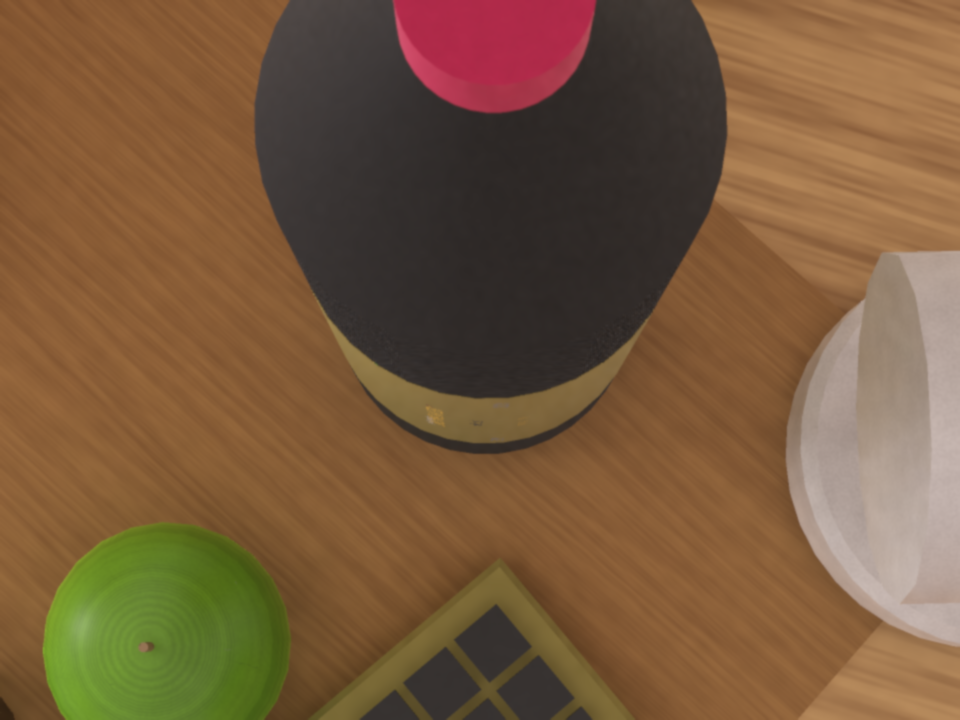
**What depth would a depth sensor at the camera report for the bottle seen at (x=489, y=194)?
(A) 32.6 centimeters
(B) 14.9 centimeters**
A

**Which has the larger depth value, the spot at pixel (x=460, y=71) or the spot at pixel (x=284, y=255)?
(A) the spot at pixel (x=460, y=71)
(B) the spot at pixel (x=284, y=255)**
B

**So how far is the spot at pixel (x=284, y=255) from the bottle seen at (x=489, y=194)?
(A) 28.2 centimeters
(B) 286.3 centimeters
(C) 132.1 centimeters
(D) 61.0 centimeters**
A

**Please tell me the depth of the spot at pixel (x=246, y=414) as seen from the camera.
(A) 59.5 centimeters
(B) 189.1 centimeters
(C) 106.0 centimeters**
A

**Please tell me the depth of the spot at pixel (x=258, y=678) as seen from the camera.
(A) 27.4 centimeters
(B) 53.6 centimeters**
B

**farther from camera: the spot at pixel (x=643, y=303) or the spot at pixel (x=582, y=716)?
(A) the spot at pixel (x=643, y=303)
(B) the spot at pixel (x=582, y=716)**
B

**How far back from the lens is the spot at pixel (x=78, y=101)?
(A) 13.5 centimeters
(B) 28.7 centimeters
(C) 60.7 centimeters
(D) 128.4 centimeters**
C

